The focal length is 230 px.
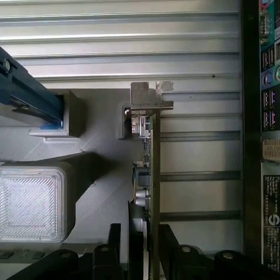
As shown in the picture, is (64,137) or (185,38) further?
(185,38)

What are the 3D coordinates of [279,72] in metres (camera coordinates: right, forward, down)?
(0.112, 0.193, -0.054)

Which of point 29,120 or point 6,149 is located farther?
point 6,149

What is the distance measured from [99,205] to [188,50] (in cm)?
17.7

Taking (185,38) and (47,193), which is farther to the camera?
(185,38)

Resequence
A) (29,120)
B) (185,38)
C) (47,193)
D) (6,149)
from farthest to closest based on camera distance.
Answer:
(185,38)
(6,149)
(29,120)
(47,193)

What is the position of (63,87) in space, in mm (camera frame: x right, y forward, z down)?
(-76, 226, -52)

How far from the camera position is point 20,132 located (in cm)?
21.4

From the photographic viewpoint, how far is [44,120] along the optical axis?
0.551 ft

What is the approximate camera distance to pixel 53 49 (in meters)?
0.226

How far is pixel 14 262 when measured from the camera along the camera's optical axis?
187 millimetres

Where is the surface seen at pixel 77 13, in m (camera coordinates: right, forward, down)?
(-0.064, 0.228, -0.129)

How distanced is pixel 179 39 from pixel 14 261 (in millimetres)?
258

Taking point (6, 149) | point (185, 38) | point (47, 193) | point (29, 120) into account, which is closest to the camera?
point (47, 193)

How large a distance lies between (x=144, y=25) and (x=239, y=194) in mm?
194

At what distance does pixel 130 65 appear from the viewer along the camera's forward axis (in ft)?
0.757

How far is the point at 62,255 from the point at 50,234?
0.070 feet

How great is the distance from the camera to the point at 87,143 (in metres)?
0.219

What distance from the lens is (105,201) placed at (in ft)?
0.718

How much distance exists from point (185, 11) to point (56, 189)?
0.227 m

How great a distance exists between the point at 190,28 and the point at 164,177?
0.499 feet

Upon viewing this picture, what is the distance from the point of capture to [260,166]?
0.714 feet

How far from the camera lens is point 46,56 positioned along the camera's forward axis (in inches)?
8.88
